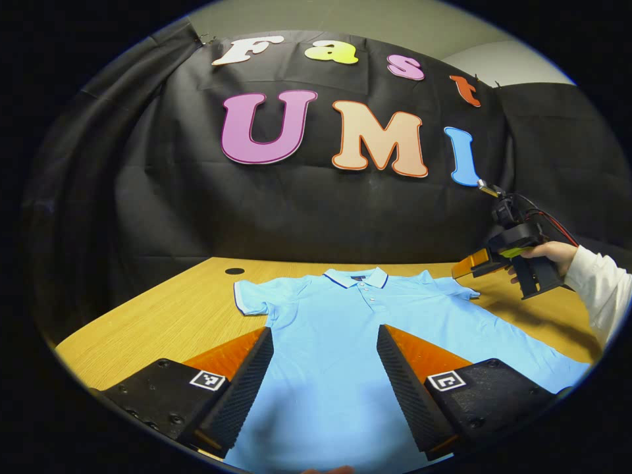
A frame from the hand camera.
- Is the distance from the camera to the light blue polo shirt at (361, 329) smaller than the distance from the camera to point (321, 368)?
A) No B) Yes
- A
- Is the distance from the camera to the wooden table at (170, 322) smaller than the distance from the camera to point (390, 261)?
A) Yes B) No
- A
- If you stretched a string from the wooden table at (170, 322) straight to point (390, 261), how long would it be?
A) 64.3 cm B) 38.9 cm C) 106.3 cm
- A
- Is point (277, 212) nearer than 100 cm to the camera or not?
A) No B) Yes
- B
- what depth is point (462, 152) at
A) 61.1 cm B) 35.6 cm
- A
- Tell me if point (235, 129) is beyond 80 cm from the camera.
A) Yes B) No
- B
